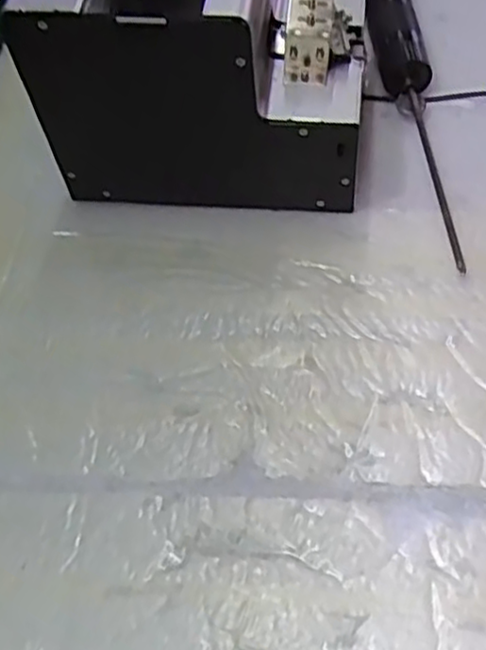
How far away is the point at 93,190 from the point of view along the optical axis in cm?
46.6

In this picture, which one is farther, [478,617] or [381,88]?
[381,88]

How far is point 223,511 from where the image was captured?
36.6 cm

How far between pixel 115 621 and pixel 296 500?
0.100 meters

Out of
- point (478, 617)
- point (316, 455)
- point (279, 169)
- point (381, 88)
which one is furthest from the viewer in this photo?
point (381, 88)

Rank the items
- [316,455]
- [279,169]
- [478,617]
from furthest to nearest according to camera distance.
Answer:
[279,169] > [316,455] > [478,617]

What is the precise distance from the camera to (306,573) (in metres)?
0.347

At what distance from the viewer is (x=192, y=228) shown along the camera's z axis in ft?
1.495

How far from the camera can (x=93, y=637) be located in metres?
0.344

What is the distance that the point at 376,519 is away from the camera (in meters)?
0.357

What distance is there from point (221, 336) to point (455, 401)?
13.2cm

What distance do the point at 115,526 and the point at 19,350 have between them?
0.117 metres

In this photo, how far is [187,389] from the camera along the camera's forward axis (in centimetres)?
40.3

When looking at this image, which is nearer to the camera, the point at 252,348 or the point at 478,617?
the point at 478,617

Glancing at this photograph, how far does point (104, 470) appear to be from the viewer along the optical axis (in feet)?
1.264

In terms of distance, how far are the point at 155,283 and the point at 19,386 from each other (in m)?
0.095

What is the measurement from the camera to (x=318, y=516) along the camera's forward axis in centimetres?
36.1

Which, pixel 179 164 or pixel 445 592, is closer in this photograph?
pixel 445 592

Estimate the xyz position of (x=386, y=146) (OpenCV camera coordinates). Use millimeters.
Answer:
(94, -117, 477)

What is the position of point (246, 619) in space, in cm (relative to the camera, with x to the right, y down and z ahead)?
(0.2, 13.3, 34.0)

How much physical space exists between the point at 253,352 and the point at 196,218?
10.2cm

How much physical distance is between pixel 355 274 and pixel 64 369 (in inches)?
6.83

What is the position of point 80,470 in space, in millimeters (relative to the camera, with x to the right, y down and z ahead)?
(-83, 74, 386)
